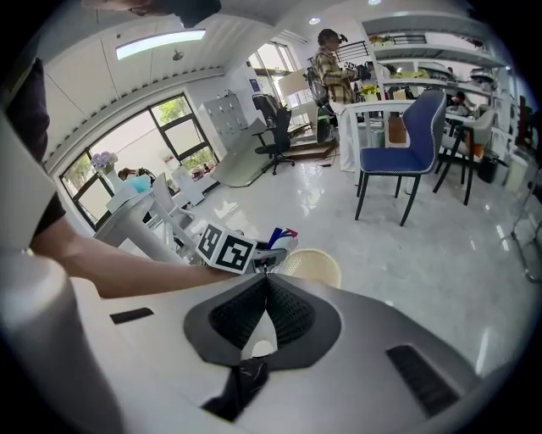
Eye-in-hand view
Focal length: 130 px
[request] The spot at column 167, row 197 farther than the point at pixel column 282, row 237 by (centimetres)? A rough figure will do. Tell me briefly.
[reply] By about 70 centimetres.
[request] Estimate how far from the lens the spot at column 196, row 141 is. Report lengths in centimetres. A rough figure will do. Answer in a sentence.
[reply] The spot at column 196, row 141 sits about 284 centimetres away.
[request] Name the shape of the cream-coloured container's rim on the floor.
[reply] Round
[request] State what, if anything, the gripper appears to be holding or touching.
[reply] Possibly a small blue, red and white object; contact is unclear
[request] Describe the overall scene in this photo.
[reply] A wide fisheye view shows a bright indoor workspace with a glossy pale floor, large windows on the left and shelves on the right. A person in a plaid shirt stands near a table in the background, with several chairs around the room. In the foreground are pale gripper parts, a bare arm and a cube with black-and-white markers.
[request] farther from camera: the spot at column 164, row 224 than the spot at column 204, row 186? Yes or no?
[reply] No.
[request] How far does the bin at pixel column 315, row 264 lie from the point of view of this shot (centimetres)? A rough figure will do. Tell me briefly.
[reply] Maybe 55 centimetres.
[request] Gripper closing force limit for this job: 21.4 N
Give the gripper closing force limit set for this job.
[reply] 21.4 N
